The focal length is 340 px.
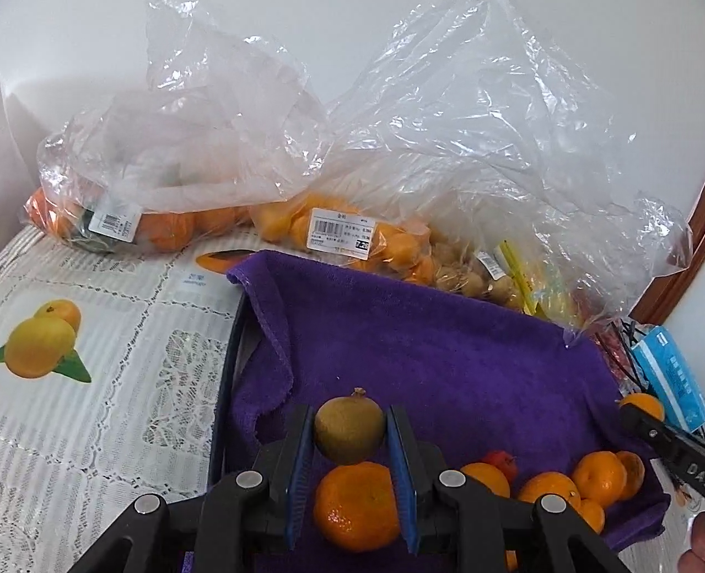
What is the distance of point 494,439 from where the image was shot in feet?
0.639

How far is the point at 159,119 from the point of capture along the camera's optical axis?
16.0 centimetres

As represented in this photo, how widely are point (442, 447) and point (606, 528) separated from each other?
161 millimetres

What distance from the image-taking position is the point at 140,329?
177 mm

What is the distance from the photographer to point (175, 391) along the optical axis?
156 mm

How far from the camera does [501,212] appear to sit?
267 mm

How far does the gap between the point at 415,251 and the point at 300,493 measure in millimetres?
249

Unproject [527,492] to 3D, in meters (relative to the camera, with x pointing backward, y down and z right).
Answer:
(-0.141, 0.109, 0.097)

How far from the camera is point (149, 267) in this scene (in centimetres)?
22.1

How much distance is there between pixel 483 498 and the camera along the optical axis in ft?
0.208

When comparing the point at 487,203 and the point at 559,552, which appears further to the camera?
the point at 487,203

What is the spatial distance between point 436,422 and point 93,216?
271mm

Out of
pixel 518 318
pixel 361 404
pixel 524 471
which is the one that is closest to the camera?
pixel 361 404

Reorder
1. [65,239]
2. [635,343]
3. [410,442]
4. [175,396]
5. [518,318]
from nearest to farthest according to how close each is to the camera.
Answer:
[410,442]
[175,396]
[65,239]
[518,318]
[635,343]

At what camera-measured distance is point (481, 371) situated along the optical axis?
24.6 cm

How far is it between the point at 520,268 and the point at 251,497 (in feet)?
1.053

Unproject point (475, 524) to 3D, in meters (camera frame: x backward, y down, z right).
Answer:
(-0.055, 0.049, 0.027)

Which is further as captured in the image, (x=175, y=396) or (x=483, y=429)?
(x=483, y=429)

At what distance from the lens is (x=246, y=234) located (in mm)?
297

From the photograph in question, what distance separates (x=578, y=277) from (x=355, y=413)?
23.4 centimetres

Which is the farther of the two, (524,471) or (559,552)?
(524,471)

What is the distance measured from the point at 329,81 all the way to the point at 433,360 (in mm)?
297

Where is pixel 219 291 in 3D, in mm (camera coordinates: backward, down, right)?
(-225, 2, -93)
